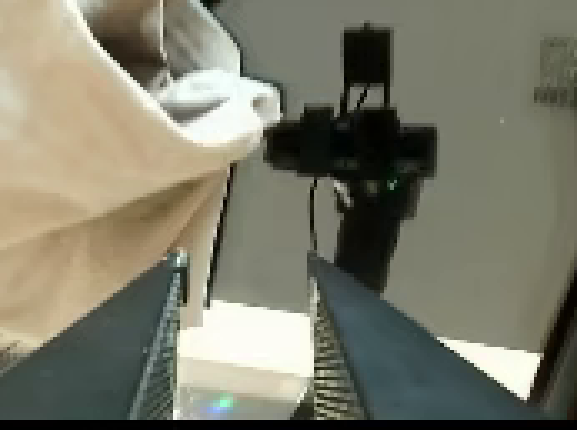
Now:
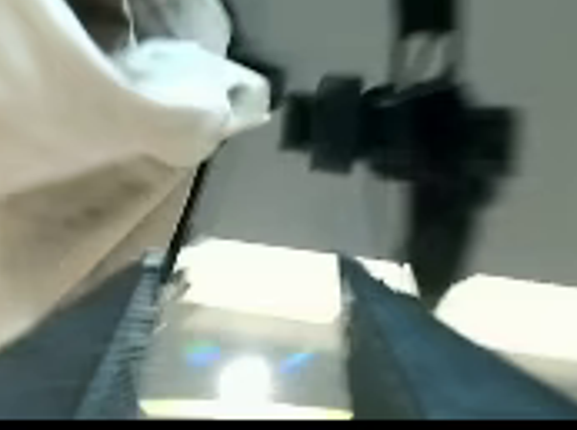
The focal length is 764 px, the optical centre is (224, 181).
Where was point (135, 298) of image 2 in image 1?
on the gripper
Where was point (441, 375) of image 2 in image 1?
on the gripper
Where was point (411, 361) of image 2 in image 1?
on the gripper
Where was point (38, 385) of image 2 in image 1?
on the gripper
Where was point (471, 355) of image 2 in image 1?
on the gripper
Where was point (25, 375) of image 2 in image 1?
on the gripper
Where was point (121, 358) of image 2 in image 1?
on the gripper
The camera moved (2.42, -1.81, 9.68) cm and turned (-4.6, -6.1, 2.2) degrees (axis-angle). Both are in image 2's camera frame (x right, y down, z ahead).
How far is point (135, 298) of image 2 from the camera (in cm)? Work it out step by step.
Same point in image 1: it moves with the camera, so can't triangulate
Depth ~ 14.4 cm
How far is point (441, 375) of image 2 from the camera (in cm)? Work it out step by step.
Same point in image 1: it moves with the camera, so can't triangulate
Depth ~ 11.2 cm
